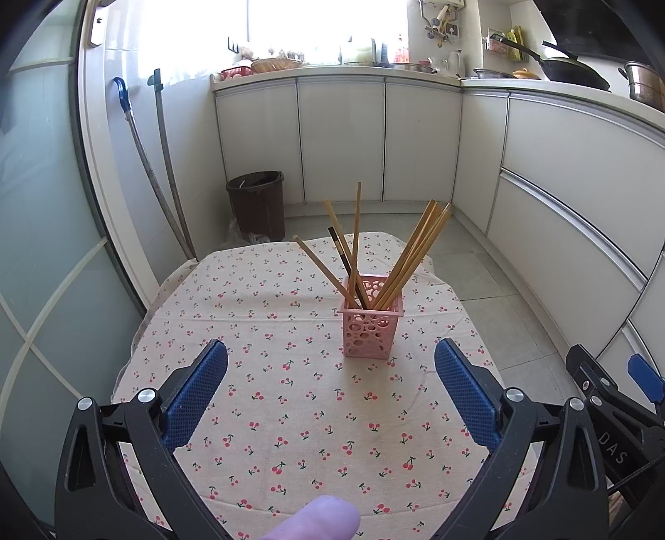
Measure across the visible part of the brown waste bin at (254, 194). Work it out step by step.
True size ~ 22.2 cm
Edge pixels: (231, 206), (283, 206)
Apparent size = 283 - 231 = 52 px
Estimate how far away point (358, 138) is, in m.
1.084
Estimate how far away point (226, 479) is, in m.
0.208
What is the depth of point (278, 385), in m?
0.324
